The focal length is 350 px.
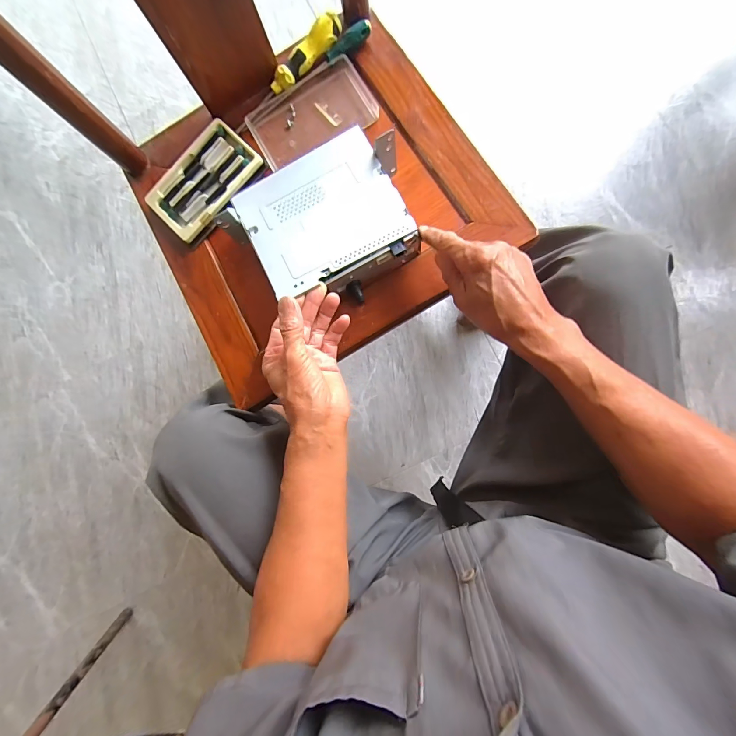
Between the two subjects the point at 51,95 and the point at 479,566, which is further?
the point at 51,95

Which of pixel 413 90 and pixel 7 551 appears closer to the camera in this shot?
pixel 413 90

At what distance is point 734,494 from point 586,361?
0.440 feet

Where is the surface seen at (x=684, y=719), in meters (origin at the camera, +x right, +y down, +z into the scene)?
(0.144, 0.160, 0.159)

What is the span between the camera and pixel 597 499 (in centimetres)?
38.6

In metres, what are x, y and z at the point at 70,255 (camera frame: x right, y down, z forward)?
(-0.822, -0.310, 0.967)

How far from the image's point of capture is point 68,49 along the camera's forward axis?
0.978 metres

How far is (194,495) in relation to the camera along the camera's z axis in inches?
14.26

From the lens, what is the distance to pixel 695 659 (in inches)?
7.23

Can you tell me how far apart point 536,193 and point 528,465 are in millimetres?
693

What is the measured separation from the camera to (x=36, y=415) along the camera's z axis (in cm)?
95.1

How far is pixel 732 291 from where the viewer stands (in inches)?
29.88

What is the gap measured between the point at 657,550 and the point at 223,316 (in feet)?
1.891

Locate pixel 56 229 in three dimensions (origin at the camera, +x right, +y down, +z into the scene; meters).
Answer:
(-0.870, -0.387, 0.976)

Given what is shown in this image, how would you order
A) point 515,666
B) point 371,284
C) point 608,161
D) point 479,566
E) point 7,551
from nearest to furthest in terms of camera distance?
point 515,666 → point 479,566 → point 371,284 → point 608,161 → point 7,551

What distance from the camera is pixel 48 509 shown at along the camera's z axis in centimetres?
94.2

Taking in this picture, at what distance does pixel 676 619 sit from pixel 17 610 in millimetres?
1401

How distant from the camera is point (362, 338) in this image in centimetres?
43.4

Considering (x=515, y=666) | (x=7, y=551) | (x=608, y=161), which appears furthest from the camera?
(x=7, y=551)

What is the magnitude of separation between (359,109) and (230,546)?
556 millimetres

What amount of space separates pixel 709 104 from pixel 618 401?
972 mm

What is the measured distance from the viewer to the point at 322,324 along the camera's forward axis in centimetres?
40.5
